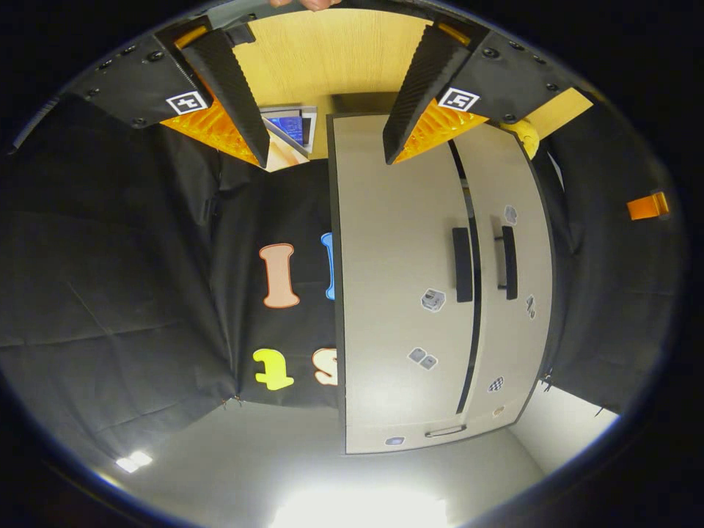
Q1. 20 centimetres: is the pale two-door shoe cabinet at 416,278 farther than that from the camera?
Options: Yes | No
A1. Yes

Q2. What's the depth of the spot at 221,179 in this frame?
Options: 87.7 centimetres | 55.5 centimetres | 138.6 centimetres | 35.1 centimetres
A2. 87.7 centimetres

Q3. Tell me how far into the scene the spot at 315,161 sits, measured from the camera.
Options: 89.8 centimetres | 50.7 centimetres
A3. 89.8 centimetres

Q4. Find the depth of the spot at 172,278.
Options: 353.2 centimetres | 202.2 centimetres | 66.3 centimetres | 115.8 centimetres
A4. 66.3 centimetres

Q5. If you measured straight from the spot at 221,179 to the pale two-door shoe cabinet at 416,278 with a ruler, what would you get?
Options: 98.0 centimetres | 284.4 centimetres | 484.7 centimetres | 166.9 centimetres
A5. 98.0 centimetres

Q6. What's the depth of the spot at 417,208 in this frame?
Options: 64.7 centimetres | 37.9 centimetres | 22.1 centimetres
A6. 37.9 centimetres

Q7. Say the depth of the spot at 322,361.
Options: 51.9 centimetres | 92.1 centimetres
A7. 92.1 centimetres

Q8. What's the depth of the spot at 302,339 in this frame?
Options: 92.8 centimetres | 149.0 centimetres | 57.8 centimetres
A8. 92.8 centimetres

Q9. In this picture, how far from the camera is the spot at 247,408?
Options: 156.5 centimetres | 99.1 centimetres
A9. 99.1 centimetres

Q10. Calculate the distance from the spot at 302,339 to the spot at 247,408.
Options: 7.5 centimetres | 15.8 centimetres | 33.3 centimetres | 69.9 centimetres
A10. 69.9 centimetres

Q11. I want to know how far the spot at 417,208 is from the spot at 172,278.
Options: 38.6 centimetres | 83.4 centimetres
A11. 83.4 centimetres

